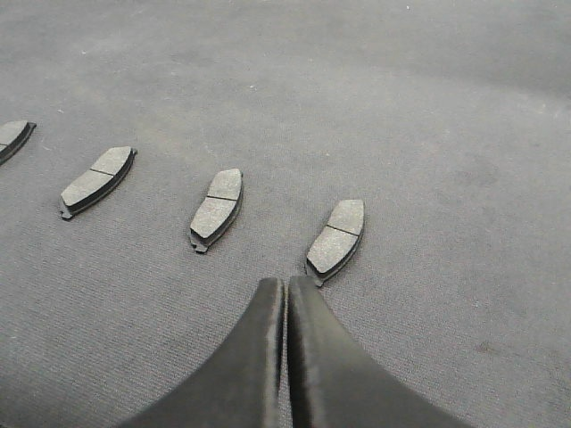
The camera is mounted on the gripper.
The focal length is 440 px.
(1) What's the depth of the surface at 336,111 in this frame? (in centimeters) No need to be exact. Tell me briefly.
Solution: Around 58 centimeters.
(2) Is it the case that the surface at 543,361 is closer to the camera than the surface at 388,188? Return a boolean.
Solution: True
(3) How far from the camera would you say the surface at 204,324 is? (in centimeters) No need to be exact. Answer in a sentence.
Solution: I'd estimate 35 centimeters.
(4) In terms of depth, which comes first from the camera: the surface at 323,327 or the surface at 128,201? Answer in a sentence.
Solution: The surface at 323,327 is closer to the camera.
